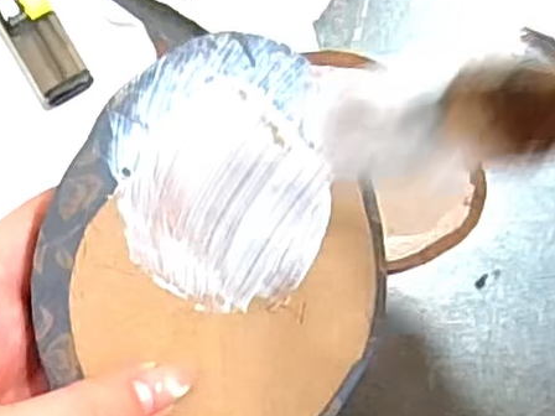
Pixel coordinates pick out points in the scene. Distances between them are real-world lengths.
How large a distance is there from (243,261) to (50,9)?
0.184m

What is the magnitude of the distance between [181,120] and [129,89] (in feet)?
0.052

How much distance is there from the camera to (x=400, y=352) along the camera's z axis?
35.8 cm

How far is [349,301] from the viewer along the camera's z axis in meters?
0.223

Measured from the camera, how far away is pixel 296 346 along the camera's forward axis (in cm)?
22.2

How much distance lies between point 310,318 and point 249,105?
2.31 inches

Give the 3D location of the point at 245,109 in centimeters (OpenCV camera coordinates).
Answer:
(-1.0, -2.5, 21.6)

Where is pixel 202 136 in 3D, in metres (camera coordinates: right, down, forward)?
(-0.021, -0.018, 0.215)

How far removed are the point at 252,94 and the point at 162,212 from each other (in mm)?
38

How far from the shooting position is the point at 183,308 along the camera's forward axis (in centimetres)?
21.6

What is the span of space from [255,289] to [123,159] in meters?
0.050

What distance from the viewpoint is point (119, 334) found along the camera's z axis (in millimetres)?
213

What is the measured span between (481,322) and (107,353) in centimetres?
19.9

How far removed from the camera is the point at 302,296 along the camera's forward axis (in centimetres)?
22.1

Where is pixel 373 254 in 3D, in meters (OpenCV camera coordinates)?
(0.023, 0.013, 0.224)

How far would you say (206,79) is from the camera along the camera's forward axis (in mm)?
214

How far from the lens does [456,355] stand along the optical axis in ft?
1.186

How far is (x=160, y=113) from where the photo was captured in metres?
0.212
